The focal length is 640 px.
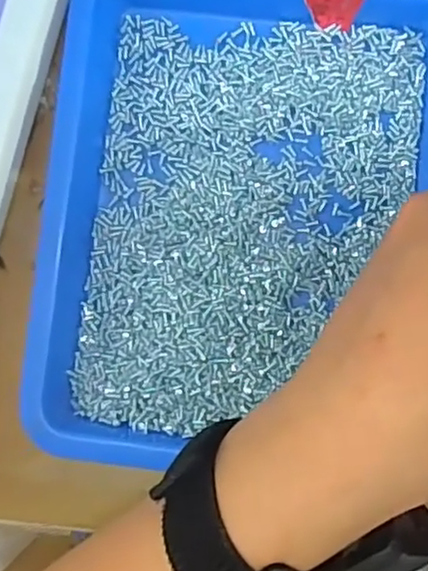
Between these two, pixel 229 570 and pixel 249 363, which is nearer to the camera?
pixel 229 570

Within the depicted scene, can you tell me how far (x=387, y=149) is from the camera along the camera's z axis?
28.1 centimetres

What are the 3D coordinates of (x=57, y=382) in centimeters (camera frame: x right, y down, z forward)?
(-6.8, 4.2, 29.4)

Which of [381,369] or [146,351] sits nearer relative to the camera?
[381,369]

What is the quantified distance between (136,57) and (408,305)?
0.187 metres

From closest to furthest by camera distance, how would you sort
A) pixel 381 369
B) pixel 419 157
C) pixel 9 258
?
1. pixel 381 369
2. pixel 419 157
3. pixel 9 258

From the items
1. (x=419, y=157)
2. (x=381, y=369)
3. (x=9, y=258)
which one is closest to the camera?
(x=381, y=369)

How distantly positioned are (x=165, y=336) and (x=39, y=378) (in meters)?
0.056

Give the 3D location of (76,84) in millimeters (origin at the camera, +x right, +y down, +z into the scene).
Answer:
(-60, -88, 282)

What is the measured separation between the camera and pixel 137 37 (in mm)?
296

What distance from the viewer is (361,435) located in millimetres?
172

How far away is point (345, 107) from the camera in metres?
0.280

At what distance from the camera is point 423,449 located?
17.0 centimetres

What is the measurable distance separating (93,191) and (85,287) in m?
0.044

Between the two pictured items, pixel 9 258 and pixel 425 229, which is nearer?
pixel 425 229

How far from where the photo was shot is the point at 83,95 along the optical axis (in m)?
0.284

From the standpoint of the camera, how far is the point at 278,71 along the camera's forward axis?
28.5 cm

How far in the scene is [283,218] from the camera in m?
0.289

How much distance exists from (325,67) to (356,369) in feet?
0.521

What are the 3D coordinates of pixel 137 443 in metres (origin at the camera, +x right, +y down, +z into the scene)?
(-0.033, 0.068, 0.287)

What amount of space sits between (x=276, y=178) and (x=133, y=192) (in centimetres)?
6.7

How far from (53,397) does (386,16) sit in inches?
8.88

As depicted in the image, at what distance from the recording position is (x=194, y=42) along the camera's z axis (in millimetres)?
293
